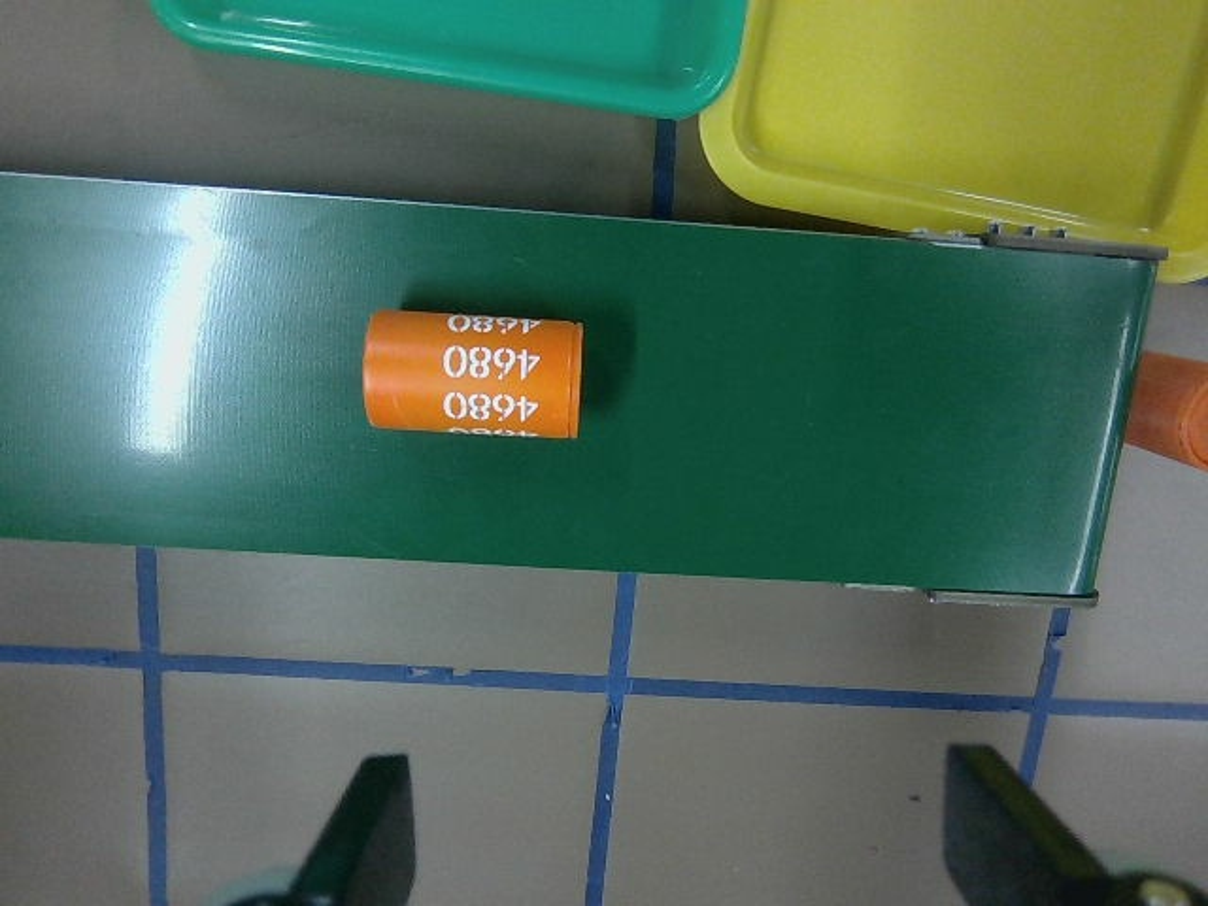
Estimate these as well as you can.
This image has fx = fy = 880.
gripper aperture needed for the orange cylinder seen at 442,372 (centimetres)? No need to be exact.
4 centimeters.

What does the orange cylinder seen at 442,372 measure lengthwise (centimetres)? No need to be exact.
8 centimeters.

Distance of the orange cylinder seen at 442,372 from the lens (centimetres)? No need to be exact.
32 centimeters.

